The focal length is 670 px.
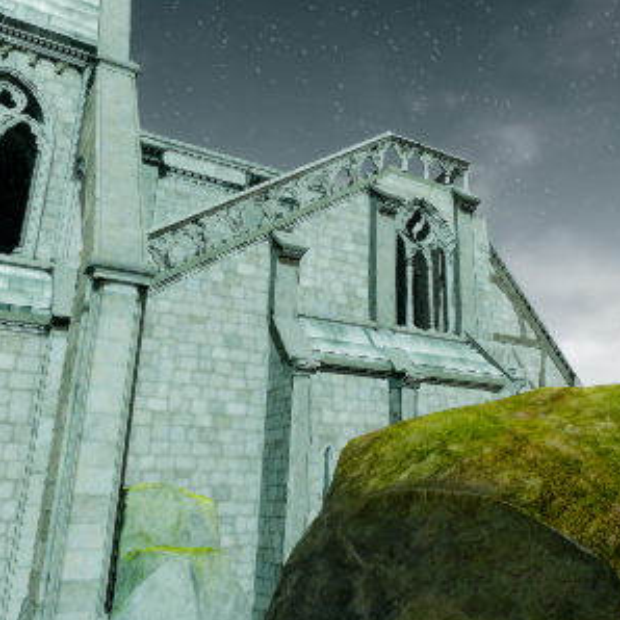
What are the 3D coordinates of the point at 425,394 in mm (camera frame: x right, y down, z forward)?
(3332, 2330, 18448)

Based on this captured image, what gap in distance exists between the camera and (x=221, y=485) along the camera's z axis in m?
16.4

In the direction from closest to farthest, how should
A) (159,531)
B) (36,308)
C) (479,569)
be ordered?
(479,569), (159,531), (36,308)

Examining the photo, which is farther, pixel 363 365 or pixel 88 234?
pixel 363 365

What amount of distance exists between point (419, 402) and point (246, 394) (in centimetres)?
471

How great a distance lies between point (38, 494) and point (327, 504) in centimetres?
912

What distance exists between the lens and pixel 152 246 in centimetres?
1692

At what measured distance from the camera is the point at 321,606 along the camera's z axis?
513 centimetres

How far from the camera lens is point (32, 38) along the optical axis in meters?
16.0

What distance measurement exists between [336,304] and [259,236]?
2900 millimetres

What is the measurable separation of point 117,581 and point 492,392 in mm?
12185

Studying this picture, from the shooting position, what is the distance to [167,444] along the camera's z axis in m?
16.1

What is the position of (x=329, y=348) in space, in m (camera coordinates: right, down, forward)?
(0.63, 0.96, 17.28)

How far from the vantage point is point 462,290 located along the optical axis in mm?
20839

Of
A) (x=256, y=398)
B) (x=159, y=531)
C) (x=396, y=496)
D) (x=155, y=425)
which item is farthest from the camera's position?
(x=256, y=398)

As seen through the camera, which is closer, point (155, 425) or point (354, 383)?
point (155, 425)

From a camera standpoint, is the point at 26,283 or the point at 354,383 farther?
the point at 354,383

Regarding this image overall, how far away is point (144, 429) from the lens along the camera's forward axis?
628 inches

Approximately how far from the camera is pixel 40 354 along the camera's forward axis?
14040mm

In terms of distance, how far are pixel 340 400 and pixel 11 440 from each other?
7278 millimetres

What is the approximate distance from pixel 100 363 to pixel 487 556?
7366 mm

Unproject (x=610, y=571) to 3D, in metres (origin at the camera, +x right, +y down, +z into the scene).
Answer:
(1.67, 1.44, 3.53)

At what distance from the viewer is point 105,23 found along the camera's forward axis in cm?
1708
